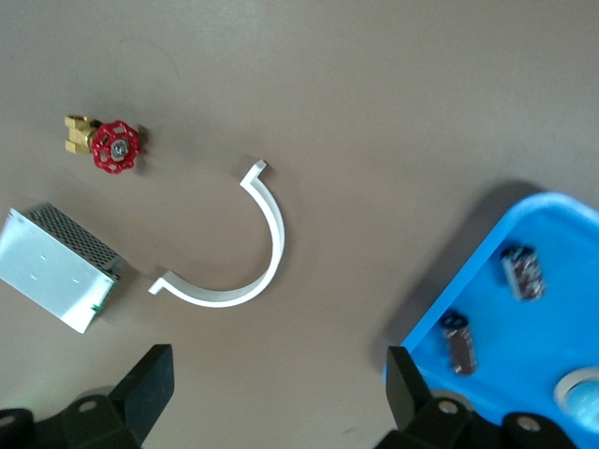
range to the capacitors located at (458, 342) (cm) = 37
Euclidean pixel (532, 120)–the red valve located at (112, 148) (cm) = 38
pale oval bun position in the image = Pale oval bun not visible.
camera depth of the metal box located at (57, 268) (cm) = 40
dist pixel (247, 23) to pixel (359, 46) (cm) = 10
